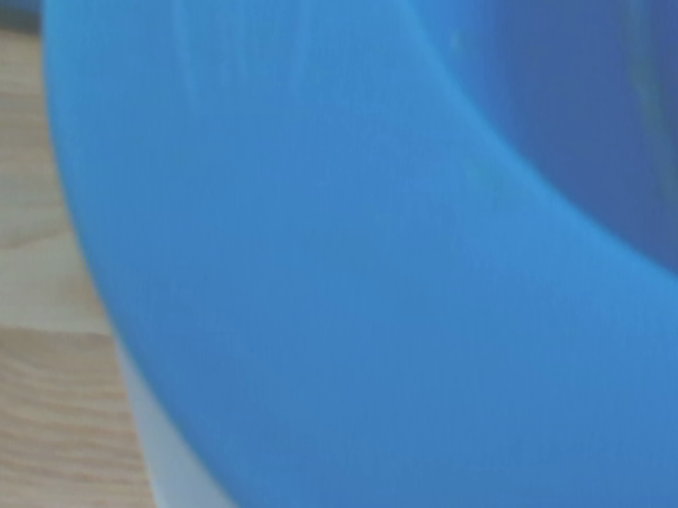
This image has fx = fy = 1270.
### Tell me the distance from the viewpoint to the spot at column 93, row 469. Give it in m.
around 0.322 m

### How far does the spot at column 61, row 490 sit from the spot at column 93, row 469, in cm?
around 0.9 cm

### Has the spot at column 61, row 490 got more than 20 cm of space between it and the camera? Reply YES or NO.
YES

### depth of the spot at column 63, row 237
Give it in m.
around 0.356 m

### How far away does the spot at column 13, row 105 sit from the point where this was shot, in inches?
around 14.9 in

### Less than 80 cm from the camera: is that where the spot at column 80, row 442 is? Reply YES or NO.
YES

